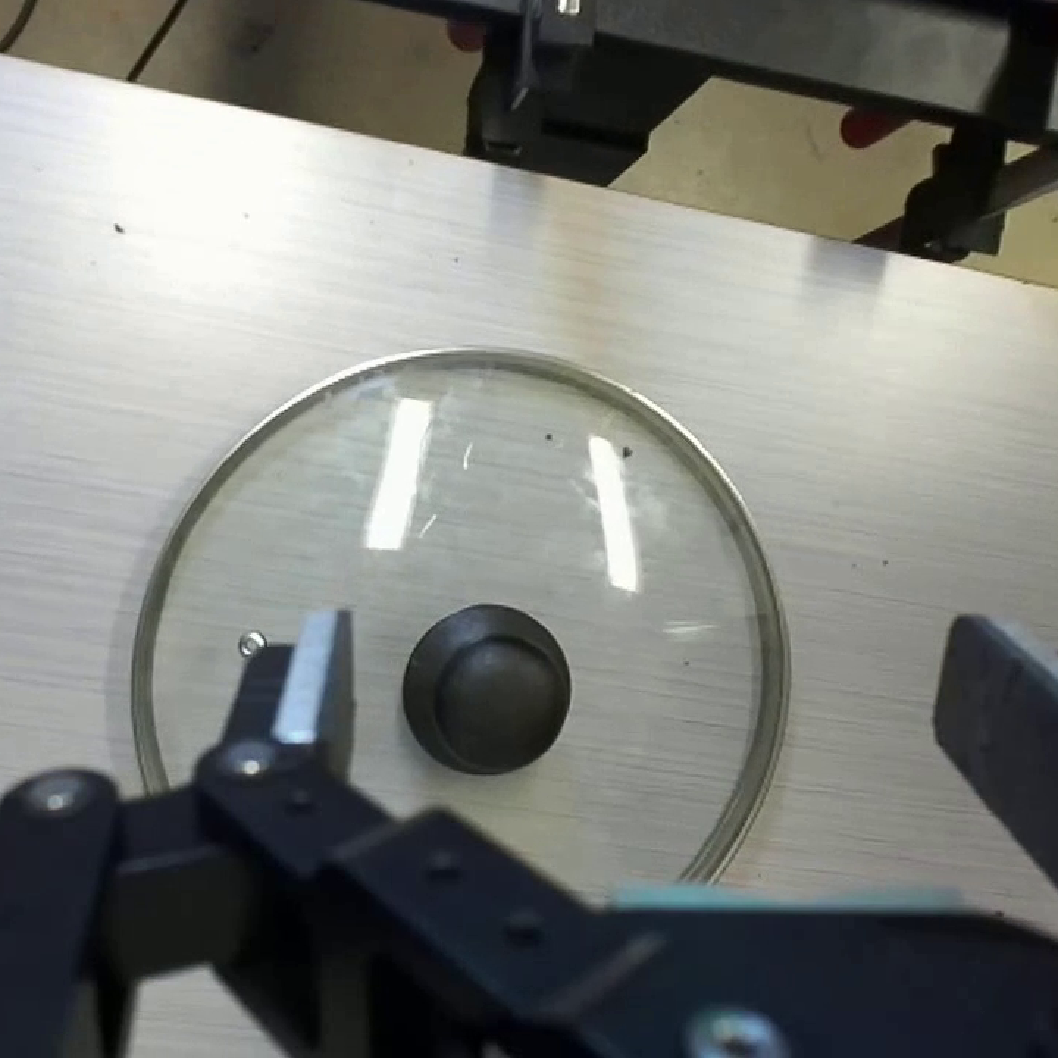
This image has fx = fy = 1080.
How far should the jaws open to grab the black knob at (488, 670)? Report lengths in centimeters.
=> 5.9 cm
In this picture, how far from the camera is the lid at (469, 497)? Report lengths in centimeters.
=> 41.4 cm
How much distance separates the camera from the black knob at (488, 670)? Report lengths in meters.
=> 0.366 m
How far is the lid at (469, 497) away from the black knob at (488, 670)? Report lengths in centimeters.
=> 7.7 cm
